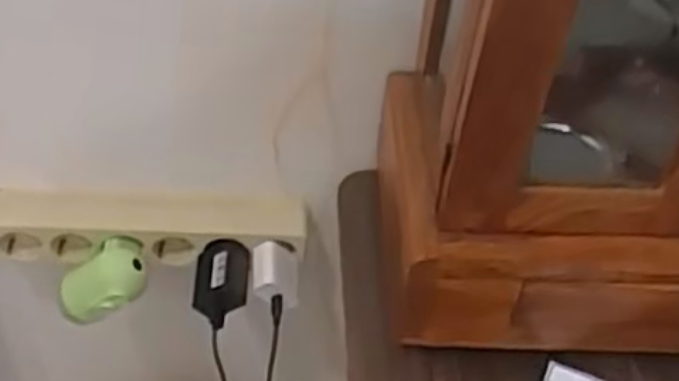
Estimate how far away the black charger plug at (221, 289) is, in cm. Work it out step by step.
Endpoints: (227, 239), (216, 329)
True size: about 7.7 cm
Size in pixels = sqrt((227 - 216)^2 + (329 - 239)^2) = 91 px
Focal length: about 860 px
Depth = focal length * true size / size in pixels = 860 * 7.7 / 91 = 72.8 cm
